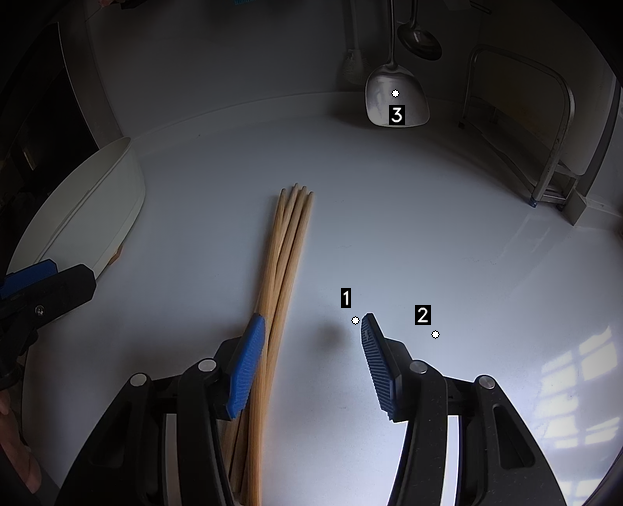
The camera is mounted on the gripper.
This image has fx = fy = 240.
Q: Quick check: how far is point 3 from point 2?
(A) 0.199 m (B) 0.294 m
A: B
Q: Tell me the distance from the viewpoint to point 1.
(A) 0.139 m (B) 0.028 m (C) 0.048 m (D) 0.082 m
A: A
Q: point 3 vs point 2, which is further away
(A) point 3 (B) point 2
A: A
